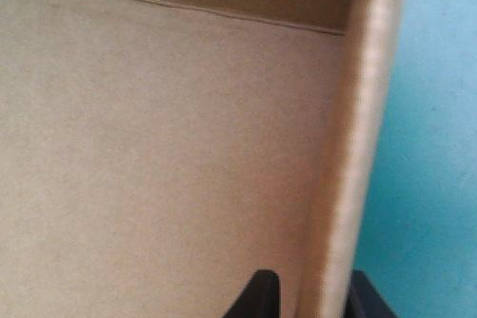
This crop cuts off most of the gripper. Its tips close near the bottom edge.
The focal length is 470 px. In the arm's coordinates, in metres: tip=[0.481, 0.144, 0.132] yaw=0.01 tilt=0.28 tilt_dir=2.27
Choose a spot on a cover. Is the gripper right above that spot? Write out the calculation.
Cover: pixel (209, 184)
Where the gripper would land: (308, 304)
Error right in the image: about -0.038 m
Error up in the image: about 0.025 m
Image right, in the arm's axes = (cos(yaw), sin(yaw)) = (cos(0.01), sin(0.01)) = (1.000, 0.010)
Image up, in the arm's axes = (-sin(yaw), cos(yaw)) = (-0.010, 1.000)
Move = error right * image right + error up * image up = -0.038 * (1.000, 0.010) + 0.025 * (-0.010, 1.000) = (-0.038, 0.025) m
Target = tip + move = (0.481, 0.144) + (-0.038, 0.025) = (0.443, 0.169) m
Distance to move = sqrt((-0.038)^2 + 0.025^2) = 0.045 m
Lined up (within 0.02 m)? 0.045 >= 0.02, so no
